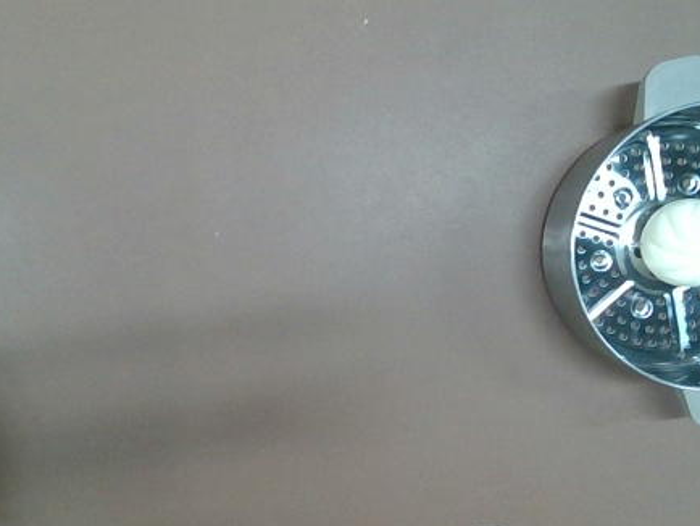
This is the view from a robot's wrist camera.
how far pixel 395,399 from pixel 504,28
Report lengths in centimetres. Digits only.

35.7

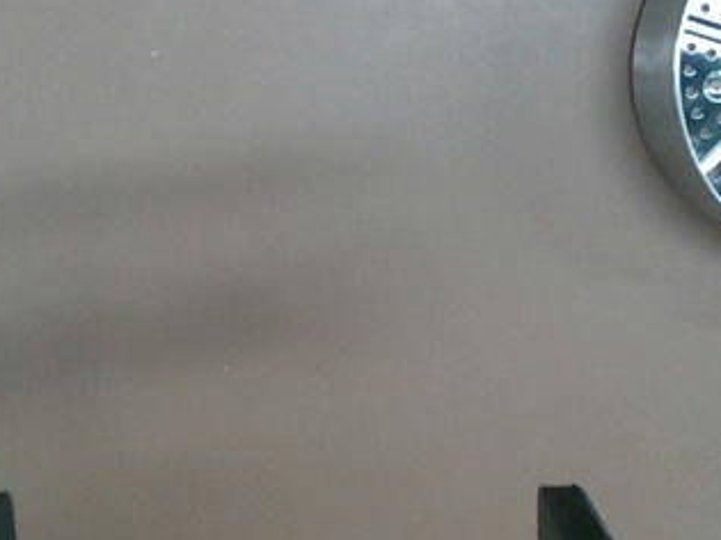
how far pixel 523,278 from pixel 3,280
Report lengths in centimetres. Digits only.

34.8

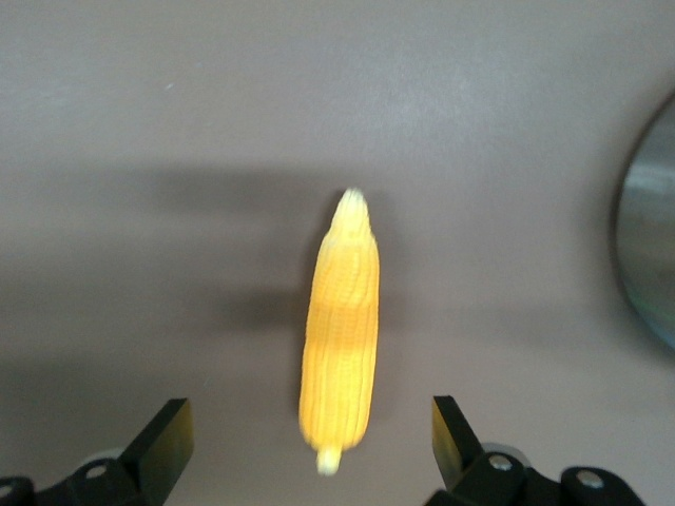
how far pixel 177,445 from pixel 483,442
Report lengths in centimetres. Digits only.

26.3

